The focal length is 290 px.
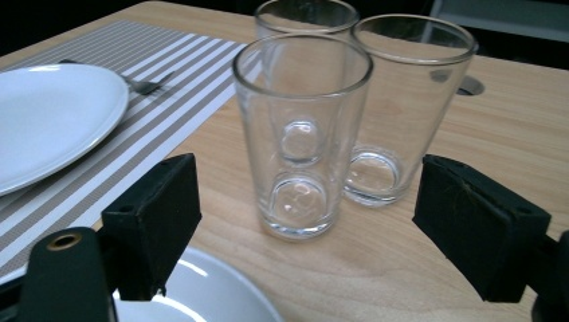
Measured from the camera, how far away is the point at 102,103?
0.286 meters

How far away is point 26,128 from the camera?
0.883 feet

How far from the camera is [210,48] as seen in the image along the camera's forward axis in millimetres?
394

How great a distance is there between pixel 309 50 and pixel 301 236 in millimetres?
112

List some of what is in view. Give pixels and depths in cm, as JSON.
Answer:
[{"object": "table", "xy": [401, 254], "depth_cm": 18.1}]

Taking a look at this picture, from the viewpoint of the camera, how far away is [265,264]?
0.584ft

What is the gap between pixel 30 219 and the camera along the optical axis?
20.3cm

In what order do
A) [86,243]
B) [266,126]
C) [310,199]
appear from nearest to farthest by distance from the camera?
[86,243] → [266,126] → [310,199]

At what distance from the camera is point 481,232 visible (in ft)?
0.242

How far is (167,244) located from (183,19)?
0.493 m

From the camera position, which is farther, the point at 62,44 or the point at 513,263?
the point at 62,44

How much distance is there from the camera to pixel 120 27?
456mm

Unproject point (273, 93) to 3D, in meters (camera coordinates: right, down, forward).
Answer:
(-0.004, -0.026, 0.111)

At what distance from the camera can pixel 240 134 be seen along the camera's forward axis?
0.872ft

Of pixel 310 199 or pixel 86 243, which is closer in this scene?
pixel 86 243

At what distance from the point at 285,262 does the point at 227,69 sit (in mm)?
255

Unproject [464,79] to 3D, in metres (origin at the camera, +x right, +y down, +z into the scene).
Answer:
(0.207, -0.093, 0.329)

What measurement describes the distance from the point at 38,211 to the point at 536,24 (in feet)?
6.124
